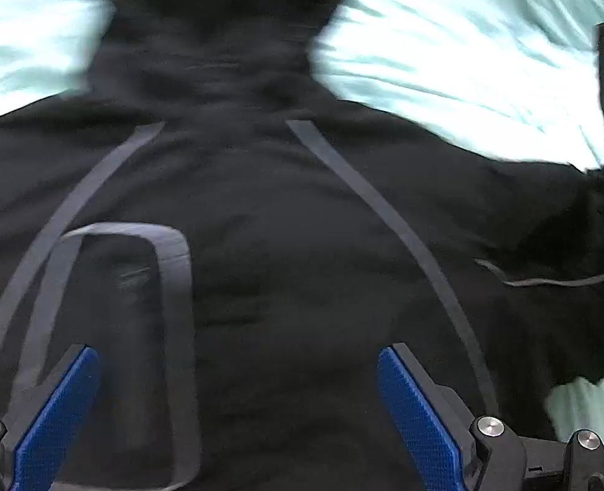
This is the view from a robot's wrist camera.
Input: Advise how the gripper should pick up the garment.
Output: Pinch a fold of fabric gently
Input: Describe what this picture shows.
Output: A black garment with grey stripes lies spread out on wrinkled pale green fabric, with a gripper's two blue-padded fingers at the bottom of the view.
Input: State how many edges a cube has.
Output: A cube has twelve edges.
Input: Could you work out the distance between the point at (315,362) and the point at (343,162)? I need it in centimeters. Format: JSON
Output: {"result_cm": 15.6}
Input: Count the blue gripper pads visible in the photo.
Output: Two
